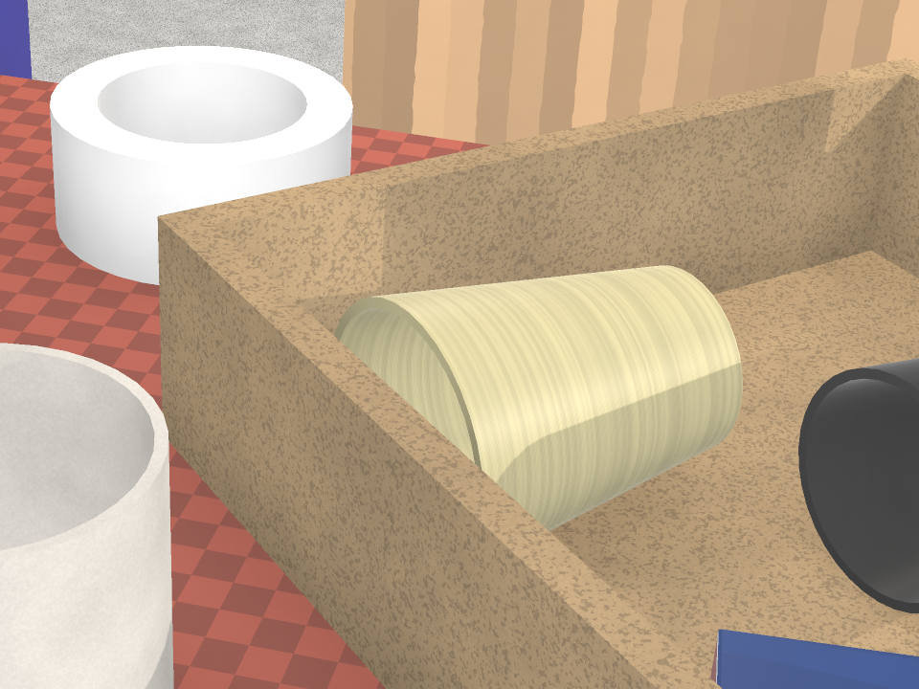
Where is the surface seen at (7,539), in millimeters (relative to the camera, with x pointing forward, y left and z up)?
(451, 111, -48)

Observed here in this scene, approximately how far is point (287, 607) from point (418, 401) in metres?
0.074

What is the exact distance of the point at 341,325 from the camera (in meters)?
0.507

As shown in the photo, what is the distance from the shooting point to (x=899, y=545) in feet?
1.718

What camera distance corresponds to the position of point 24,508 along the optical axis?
0.446 m

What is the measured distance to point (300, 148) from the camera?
2.096ft

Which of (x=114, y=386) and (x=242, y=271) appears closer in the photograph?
(x=114, y=386)

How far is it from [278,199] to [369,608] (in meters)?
0.136

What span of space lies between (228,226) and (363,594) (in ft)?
0.401

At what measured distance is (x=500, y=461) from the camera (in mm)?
463

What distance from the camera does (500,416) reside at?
0.464 metres

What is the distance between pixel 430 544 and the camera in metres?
0.431

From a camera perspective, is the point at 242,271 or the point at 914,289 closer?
the point at 242,271

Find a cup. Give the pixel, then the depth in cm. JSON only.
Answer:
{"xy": [561, 377], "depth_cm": 47.8}

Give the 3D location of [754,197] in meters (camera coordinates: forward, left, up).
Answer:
(0.648, -0.104, 0.052)

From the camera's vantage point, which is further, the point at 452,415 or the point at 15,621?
the point at 452,415

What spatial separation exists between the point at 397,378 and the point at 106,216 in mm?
164

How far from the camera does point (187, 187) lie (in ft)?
2.057
